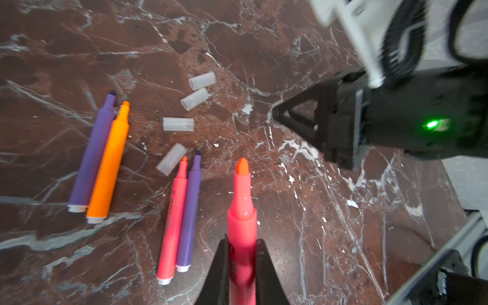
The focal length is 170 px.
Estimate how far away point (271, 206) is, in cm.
24.5
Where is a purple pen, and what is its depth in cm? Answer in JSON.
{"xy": [185, 246], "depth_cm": 18.1}
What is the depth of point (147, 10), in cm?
24.7
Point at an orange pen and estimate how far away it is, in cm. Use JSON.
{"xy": [97, 213], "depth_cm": 16.0}
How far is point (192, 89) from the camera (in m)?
0.243
